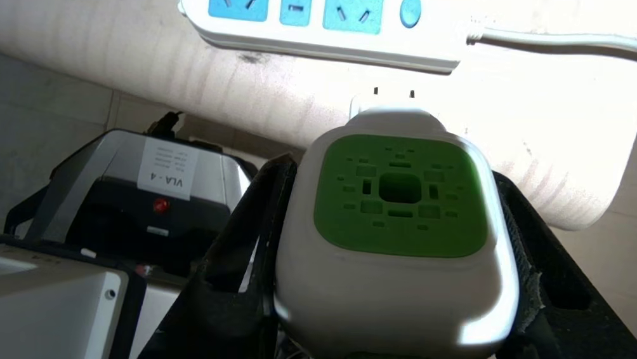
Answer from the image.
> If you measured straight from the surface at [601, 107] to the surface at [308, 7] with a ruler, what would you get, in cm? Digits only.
20.7
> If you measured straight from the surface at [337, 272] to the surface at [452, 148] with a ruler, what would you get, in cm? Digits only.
4.1
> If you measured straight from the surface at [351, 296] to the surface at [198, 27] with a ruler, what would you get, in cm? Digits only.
22.2
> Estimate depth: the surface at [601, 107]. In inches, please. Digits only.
10.3
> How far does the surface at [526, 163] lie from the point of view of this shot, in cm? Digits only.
27.0
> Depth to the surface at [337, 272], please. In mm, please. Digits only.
76
